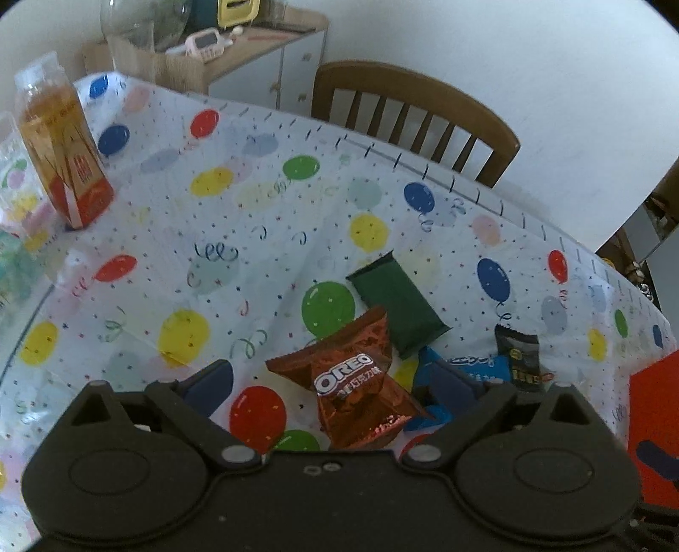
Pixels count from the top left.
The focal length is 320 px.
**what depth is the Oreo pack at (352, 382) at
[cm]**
That's 17.2 cm.

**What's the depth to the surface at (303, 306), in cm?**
25.2 cm from the camera.

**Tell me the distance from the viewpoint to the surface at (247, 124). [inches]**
Roughly 14.3 in from the viewpoint.

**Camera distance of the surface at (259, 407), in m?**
Roughly 0.203 m.

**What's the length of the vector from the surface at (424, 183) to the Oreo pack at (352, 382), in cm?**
About 27.9 cm.

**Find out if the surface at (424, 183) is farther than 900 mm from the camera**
No.

